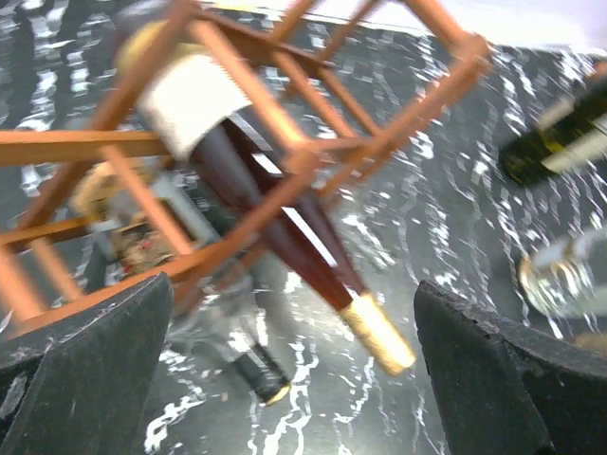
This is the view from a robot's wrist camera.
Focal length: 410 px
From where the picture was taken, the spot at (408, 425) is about 17 in away.
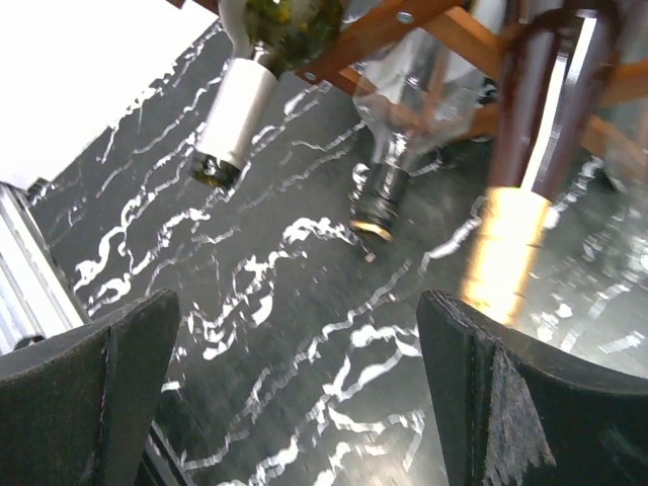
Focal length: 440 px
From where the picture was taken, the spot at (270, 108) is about 17 in away.
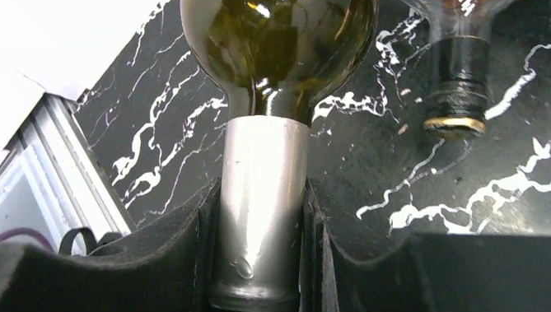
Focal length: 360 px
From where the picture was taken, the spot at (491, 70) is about 10 in away.
